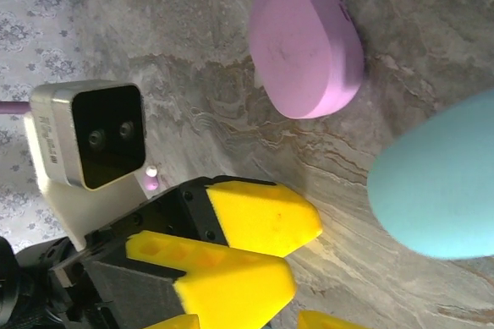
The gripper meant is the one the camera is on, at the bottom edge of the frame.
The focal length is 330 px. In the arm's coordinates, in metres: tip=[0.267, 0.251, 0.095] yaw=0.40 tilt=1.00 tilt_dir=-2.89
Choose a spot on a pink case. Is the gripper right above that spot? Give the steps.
Pink case: at (305, 44)
Going straight down, the gripper lands at: (412, 253)
Offset right in the image ≈ -0.035 m
Offset up in the image ≈ 0.080 m
Image right, in the arm's axes = (cos(yaw), sin(yaw)) = (cos(0.40), sin(0.40)) = (0.921, 0.389)
Image up, in the arm's axes = (-sin(yaw), cos(yaw)) = (-0.389, 0.921)
Move = offset right × image right + offset up × image up = -0.035 × (0.921, 0.389) + 0.080 × (-0.389, 0.921) = (-0.063, 0.060) m
New position = tip + move = (0.267, 0.251) + (-0.063, 0.060) = (0.204, 0.311) m
Length of the move = √((-0.063)² + 0.060²) = 0.087 m
Lined up (within 0.02 m)? 0.087 ≥ 0.02, so no
